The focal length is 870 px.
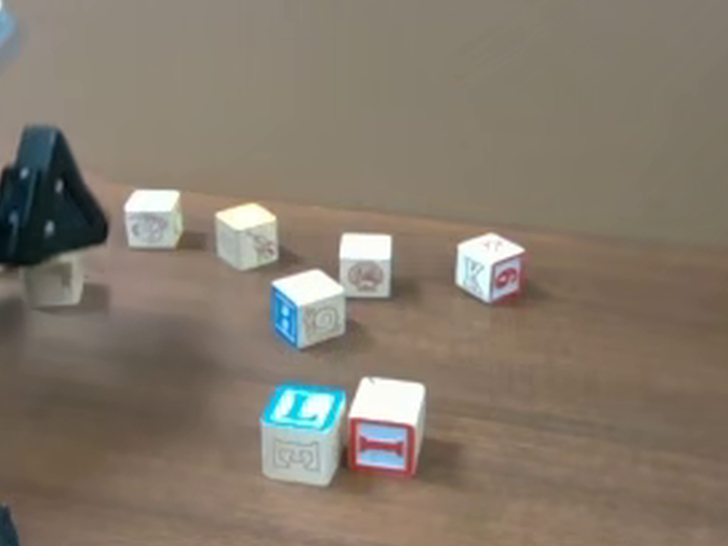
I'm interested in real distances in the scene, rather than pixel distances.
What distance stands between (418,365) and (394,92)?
8.76 inches

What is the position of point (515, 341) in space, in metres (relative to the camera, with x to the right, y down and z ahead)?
(0.086, 0.039, 0.489)

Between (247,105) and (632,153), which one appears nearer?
(632,153)

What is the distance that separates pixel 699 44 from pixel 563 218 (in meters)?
0.152

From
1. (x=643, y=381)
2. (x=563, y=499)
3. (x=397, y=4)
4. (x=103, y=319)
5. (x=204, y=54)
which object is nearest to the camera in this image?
(x=563, y=499)

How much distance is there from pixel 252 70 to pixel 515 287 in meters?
0.248

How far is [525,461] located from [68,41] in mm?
462

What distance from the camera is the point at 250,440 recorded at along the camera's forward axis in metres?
0.412

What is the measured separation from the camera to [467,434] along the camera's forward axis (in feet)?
1.363

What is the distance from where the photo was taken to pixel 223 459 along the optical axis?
1.313 ft

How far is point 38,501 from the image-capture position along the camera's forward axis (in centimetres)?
37.6

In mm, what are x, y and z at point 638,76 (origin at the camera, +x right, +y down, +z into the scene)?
(182, -130, 558)

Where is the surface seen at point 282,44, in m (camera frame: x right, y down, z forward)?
(-0.056, -0.160, 0.609)

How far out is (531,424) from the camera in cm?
42.4

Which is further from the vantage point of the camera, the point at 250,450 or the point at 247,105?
the point at 247,105

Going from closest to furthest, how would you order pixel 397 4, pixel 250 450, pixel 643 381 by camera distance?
pixel 250 450, pixel 643 381, pixel 397 4

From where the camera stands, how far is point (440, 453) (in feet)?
1.323

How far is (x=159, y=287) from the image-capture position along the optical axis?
544mm

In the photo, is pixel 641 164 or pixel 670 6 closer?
pixel 670 6

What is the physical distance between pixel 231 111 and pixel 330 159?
8.0 centimetres

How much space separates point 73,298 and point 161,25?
217 mm

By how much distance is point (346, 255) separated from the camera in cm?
52.2

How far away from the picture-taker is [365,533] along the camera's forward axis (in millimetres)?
359
